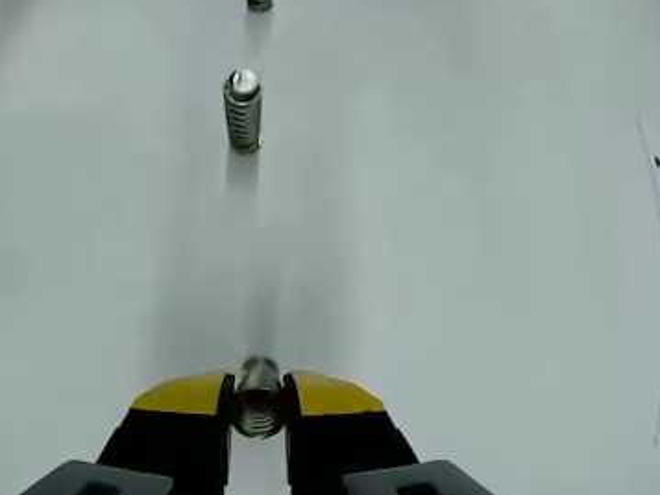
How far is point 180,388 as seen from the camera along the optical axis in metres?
0.096

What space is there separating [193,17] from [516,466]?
338 millimetres

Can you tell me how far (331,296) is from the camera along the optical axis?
18.7cm

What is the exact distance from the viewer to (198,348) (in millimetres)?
170

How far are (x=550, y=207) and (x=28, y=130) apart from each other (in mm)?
320

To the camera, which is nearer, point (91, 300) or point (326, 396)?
point (326, 396)

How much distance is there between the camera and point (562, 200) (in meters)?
0.227

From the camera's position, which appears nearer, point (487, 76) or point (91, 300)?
point (91, 300)

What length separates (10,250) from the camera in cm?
15.5

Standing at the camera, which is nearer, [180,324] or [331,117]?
[180,324]

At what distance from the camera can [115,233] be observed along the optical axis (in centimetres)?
17.0

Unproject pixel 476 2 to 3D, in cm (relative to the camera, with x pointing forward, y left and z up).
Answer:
(24.6, -12.4, 18.1)

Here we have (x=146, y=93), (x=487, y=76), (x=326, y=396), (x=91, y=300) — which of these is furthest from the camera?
(x=487, y=76)

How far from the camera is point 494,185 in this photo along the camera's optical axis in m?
0.216

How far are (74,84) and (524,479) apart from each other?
1.194 feet

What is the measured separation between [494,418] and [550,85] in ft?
0.750

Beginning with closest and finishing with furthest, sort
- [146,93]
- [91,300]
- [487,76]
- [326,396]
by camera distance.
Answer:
1. [326,396]
2. [91,300]
3. [146,93]
4. [487,76]

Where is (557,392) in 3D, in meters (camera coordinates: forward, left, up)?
(0.205, -0.147, -0.093)

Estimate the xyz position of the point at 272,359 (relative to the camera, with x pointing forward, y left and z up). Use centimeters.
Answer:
(17.5, 2.5, -5.2)

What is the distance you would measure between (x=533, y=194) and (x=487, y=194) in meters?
0.038

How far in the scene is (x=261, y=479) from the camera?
165mm

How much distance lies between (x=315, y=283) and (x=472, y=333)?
0.090 meters

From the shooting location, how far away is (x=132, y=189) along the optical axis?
0.575 feet
